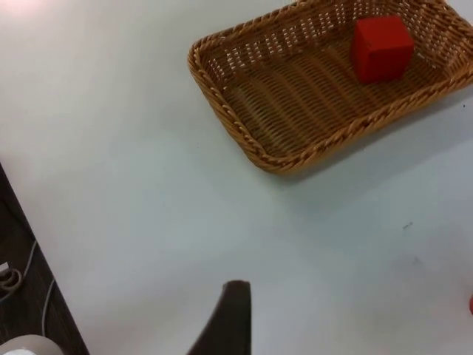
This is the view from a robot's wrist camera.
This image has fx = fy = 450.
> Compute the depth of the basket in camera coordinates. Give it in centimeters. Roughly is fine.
53 cm.
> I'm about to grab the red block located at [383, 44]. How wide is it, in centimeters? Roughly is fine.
7 cm.
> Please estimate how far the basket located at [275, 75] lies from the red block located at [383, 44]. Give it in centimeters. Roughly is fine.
12 cm.
